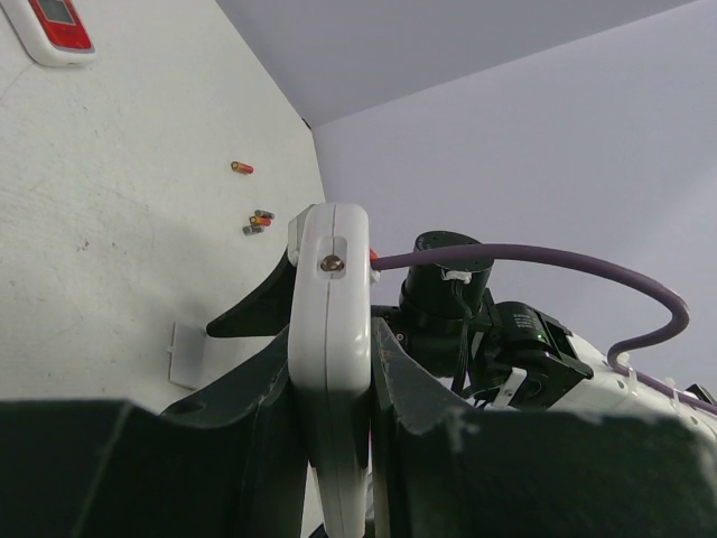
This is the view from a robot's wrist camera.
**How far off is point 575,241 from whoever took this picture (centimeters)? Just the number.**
82.7

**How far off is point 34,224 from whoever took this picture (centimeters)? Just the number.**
24.9

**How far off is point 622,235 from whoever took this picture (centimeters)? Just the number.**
80.9

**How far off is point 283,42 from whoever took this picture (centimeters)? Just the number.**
75.6

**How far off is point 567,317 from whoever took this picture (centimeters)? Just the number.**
80.4

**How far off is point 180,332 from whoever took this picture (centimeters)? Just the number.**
35.5

